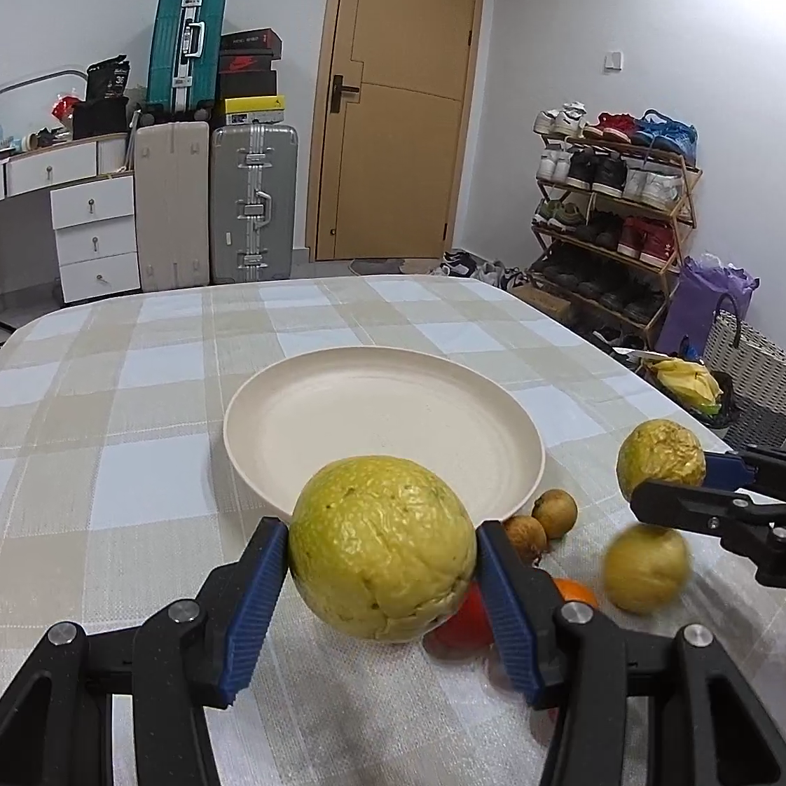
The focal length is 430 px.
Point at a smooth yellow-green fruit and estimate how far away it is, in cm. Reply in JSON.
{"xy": [383, 557], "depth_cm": 9.7}
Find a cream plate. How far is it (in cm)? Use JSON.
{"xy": [320, 411], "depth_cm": 35.5}
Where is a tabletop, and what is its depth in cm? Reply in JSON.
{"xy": [110, 481], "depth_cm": 26.3}
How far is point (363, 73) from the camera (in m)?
1.926
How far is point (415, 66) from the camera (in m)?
1.992
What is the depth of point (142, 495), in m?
0.259
